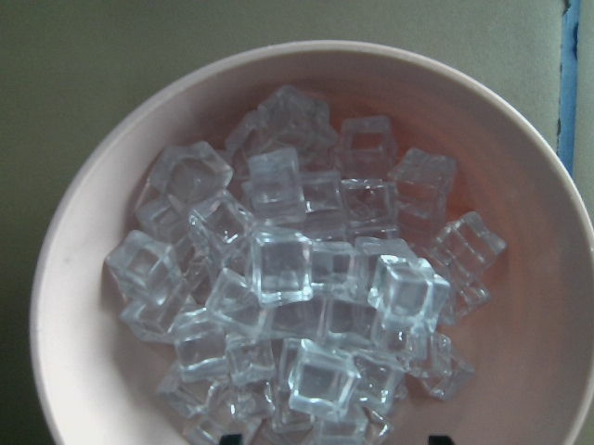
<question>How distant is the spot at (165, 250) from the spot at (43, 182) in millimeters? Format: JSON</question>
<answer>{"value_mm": 101}</answer>
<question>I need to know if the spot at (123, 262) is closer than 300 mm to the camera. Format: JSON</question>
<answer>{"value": true}</answer>
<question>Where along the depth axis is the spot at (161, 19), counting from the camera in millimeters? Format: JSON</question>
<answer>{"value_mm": 229}</answer>
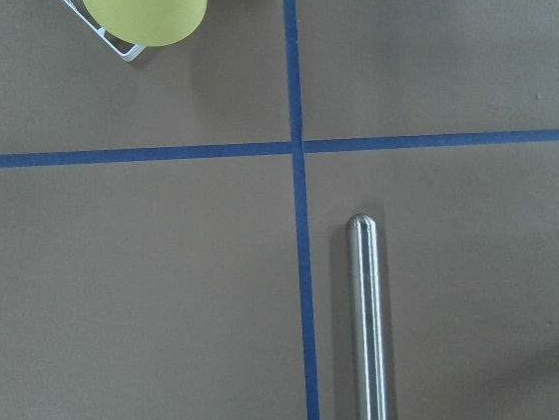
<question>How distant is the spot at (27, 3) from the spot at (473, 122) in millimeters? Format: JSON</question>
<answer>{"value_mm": 365}</answer>
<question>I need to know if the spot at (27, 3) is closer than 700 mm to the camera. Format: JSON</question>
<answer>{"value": true}</answer>
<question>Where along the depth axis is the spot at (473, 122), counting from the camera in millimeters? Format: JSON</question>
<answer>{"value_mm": 388}</answer>
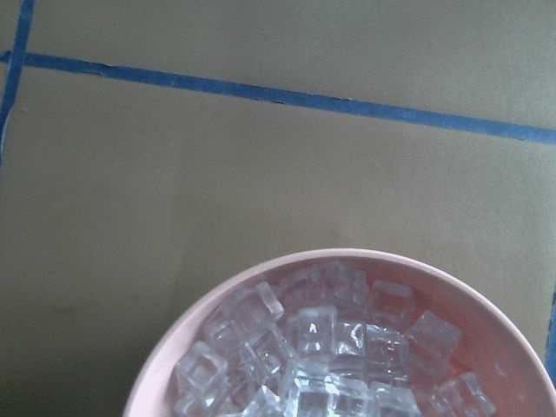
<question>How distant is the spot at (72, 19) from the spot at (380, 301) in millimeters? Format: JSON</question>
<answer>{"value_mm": 287}</answer>
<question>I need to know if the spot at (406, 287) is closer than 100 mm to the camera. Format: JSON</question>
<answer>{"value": false}</answer>
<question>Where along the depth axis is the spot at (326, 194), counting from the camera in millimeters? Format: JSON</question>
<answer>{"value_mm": 281}</answer>
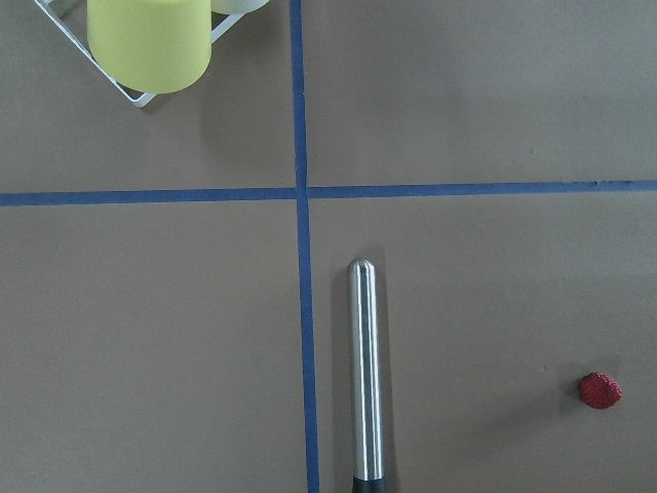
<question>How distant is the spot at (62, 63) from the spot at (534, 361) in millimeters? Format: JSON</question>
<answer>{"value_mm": 464}</answer>
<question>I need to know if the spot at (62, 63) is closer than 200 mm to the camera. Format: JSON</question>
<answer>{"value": false}</answer>
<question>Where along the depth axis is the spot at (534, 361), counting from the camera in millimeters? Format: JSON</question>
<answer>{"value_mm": 416}</answer>
